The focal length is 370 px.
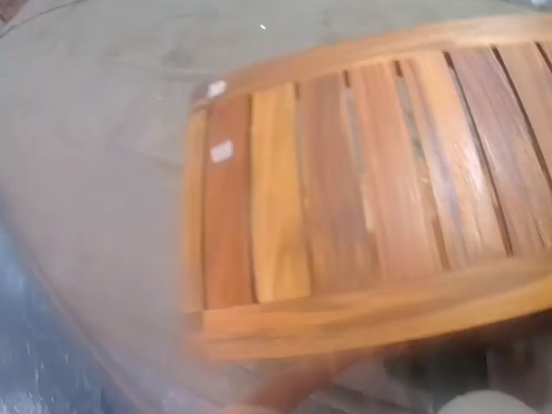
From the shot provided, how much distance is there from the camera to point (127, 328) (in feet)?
2.784

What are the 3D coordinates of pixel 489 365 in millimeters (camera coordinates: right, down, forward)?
(376, 301, 549)

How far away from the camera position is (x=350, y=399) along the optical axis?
62.5 centimetres

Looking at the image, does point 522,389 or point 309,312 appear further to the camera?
point 522,389

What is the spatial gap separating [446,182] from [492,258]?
0.071 m

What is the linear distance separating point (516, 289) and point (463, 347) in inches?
16.94

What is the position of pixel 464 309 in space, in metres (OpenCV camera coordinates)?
(0.132, 0.076, 0.232)

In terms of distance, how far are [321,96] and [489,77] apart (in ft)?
0.533

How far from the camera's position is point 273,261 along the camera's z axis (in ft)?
0.993

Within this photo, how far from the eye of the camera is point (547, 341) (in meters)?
0.513

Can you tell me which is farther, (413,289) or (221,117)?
(221,117)

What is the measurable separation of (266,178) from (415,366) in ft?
1.575

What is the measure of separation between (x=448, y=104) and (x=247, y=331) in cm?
26.1

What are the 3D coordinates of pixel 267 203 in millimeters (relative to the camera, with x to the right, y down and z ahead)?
(-8, -3, 323)

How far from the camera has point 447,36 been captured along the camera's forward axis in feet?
1.047

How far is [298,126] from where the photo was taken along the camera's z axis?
0.339 m

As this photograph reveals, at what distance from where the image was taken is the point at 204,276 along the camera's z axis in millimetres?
323

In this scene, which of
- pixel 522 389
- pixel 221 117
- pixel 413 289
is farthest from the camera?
pixel 522 389

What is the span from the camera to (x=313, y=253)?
0.291 metres

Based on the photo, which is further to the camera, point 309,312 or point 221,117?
point 221,117

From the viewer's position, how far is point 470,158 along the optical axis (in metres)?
0.268

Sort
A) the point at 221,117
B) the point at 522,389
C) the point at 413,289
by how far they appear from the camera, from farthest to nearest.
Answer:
the point at 522,389, the point at 221,117, the point at 413,289

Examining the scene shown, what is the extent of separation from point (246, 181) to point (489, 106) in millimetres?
232
